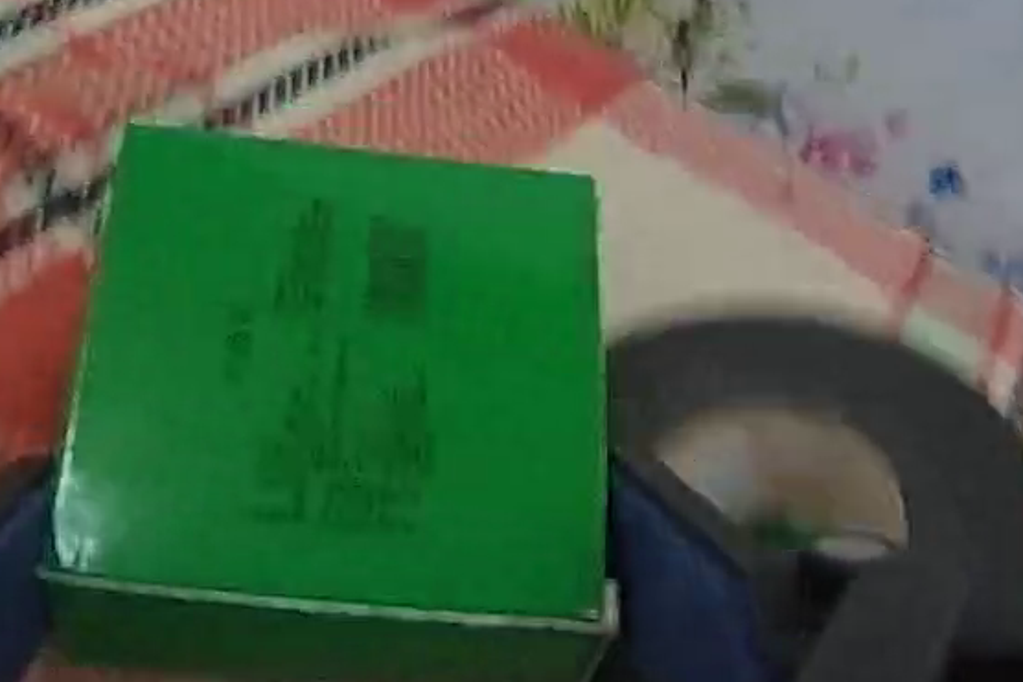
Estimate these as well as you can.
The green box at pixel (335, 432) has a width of 5.1 centimeters.
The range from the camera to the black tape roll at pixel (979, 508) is 15.2 centimeters.
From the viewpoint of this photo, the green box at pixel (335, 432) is 12.8 centimeters away.
